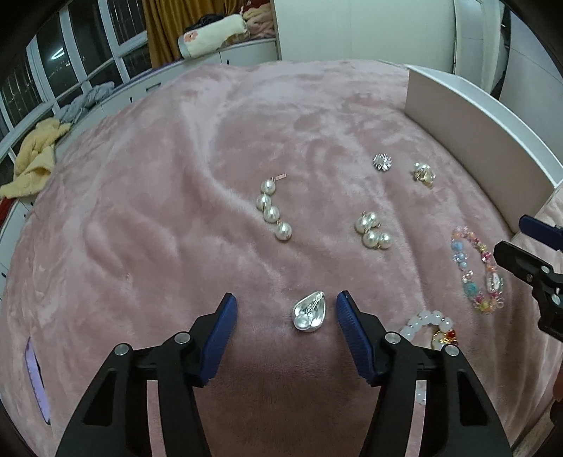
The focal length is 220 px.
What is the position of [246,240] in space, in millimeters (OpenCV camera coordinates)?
(-26, -1, 150)

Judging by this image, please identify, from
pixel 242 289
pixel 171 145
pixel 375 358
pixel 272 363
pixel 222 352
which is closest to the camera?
pixel 375 358

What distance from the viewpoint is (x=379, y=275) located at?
0.454 ft

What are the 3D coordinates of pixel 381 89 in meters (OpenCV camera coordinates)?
(0.207, -0.324, 0.336)

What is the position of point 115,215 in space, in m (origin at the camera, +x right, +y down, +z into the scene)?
(-0.149, -0.024, 0.149)

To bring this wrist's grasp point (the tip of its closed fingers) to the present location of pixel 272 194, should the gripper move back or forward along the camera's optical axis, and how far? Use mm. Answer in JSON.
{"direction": "forward", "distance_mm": 38}

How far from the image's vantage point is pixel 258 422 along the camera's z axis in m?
0.090

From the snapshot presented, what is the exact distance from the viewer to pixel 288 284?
134 mm

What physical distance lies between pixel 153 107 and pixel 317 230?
1.107 ft

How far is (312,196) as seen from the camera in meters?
0.169

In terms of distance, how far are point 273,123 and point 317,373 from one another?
0.831ft

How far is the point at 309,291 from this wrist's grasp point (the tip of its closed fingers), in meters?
0.017

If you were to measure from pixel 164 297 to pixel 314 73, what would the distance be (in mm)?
513

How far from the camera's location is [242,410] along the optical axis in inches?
3.73

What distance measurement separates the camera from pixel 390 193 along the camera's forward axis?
0.604 ft

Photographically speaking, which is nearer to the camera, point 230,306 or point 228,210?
point 230,306

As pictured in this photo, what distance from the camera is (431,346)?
11.1cm

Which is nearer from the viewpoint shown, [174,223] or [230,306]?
[230,306]

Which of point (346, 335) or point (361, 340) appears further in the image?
point (346, 335)

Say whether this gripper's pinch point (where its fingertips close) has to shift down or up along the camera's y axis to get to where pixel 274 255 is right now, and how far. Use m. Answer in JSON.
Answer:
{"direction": "up", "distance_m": 0.026}

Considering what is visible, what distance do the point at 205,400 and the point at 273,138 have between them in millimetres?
238

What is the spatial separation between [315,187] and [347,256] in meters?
0.066

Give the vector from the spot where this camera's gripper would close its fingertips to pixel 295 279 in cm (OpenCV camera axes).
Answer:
(0.8, -1.1, 0.5)

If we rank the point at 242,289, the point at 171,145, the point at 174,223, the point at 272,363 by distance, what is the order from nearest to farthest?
the point at 272,363 → the point at 242,289 → the point at 174,223 → the point at 171,145

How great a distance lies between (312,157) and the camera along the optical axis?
0.197m

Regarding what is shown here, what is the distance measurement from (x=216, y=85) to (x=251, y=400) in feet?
1.644

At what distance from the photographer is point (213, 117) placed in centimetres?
27.4
